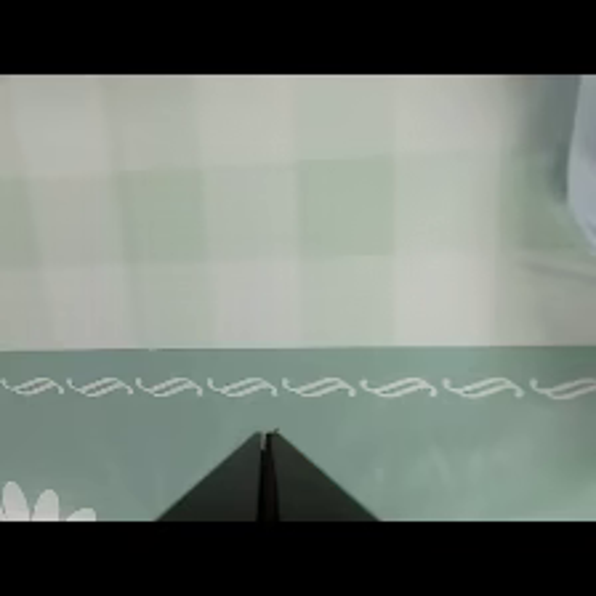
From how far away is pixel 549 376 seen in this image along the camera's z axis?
0.269m

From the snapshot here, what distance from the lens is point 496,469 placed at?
286 millimetres

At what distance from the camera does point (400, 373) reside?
0.921 feet

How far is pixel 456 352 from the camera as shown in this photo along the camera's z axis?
273 millimetres

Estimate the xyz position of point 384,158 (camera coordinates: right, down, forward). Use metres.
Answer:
(0.053, -0.072, 0.255)

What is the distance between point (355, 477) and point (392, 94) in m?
0.177

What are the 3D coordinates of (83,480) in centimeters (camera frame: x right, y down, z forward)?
(-9.4, 8.0, 32.8)

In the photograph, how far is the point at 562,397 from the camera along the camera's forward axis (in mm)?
271

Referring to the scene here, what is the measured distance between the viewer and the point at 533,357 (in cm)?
26.8

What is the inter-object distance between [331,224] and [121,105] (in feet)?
0.347

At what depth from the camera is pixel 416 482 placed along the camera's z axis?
29.6 centimetres

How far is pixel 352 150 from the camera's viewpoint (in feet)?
0.840

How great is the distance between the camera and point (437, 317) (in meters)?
0.270

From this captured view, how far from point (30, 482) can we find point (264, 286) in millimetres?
173

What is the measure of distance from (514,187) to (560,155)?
20mm

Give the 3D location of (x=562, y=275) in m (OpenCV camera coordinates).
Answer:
(0.128, -0.023, 0.257)

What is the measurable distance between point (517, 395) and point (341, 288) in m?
0.092

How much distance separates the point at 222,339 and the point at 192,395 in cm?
3.4
